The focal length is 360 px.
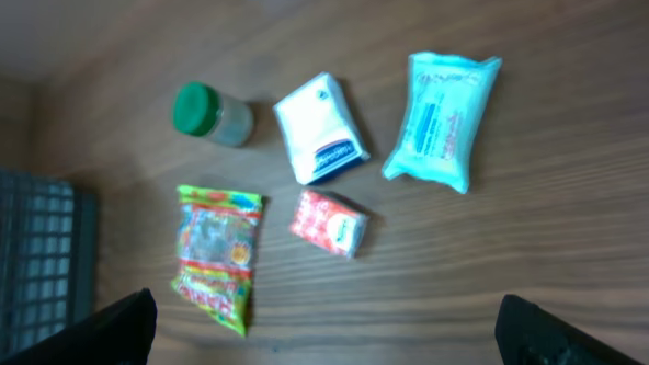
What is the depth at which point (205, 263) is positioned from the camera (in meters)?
0.456

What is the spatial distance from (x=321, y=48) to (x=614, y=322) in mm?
395

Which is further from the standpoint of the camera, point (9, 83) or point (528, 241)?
point (9, 83)

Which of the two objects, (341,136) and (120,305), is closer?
(120,305)

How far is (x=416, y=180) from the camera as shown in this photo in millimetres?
359

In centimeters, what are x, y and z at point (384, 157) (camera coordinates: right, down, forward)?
(6.4, -2.7, 38.1)

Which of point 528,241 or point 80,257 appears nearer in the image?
point 528,241

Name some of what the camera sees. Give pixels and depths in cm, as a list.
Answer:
- jar [211,114]: 42.2 cm
- basket [27,259]: 56.6 cm

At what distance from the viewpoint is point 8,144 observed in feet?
2.756

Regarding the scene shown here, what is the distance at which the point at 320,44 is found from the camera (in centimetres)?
44.5

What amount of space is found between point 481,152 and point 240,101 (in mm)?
312

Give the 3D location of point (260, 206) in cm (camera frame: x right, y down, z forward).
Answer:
(-8.1, 3.1, 45.1)

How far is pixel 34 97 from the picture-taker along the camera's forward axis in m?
0.902

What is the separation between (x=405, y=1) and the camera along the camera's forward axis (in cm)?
39.1

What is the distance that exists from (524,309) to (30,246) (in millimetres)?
721

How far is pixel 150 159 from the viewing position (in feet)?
1.983

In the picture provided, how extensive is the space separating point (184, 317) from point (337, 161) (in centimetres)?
32.9

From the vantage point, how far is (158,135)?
1.970 feet
